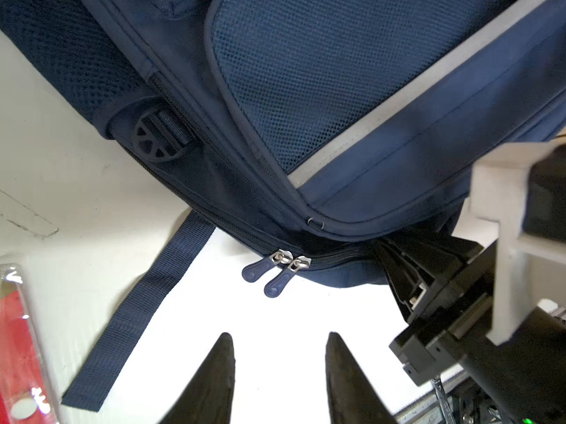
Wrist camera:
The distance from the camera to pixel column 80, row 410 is 165 mm.
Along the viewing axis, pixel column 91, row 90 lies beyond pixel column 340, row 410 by 62 mm.
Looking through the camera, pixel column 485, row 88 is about 141 mm away.
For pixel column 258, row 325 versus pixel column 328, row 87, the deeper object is pixel column 258, row 325.
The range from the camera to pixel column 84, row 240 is 165 mm.
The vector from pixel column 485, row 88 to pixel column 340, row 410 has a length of 176 mm.
